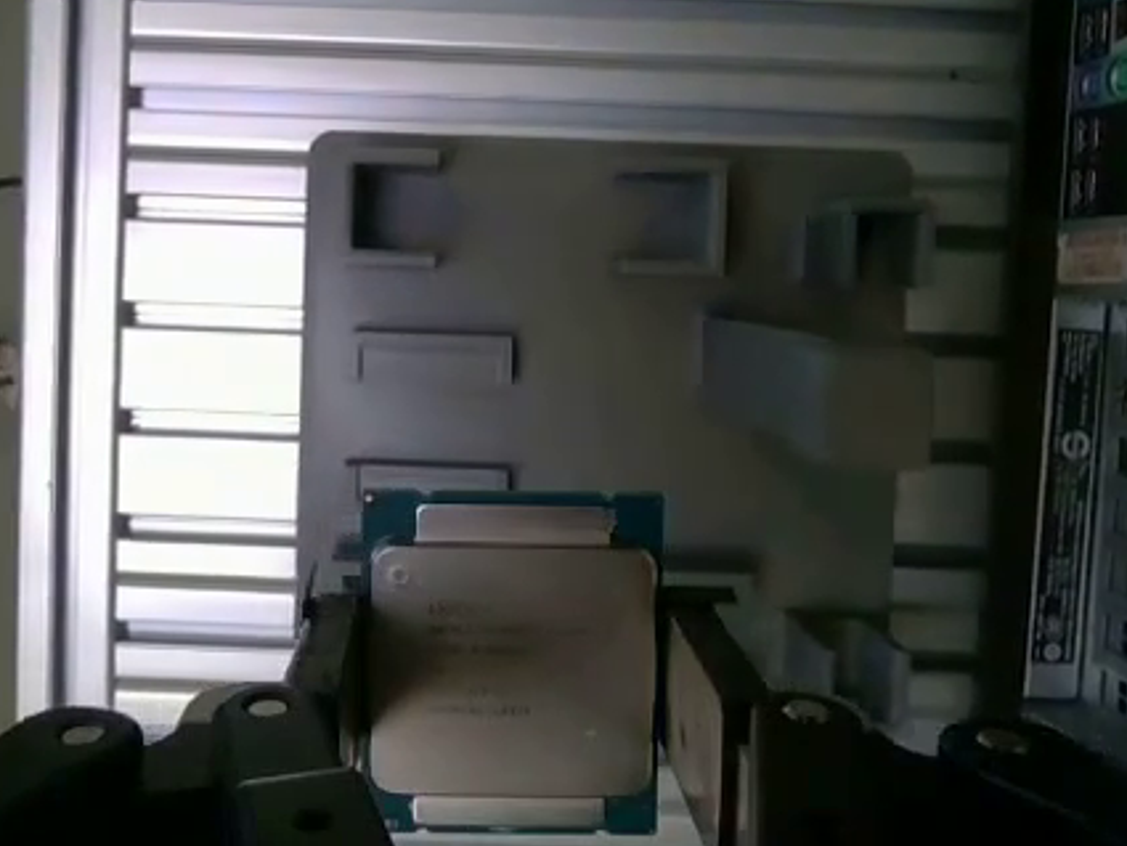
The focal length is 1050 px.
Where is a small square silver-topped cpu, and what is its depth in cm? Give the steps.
Position in the image: (513, 656)
Edges: (511, 547), (511, 799)
Size in pixels = 799 - 547 = 252 px
Physical size ≈ 3.9 cm
Distance = focal length * physical size / size in pixels = 1050 * 3.9 / 252 = 16.2 cm
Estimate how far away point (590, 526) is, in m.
0.16
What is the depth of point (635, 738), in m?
0.16
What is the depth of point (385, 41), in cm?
38.0
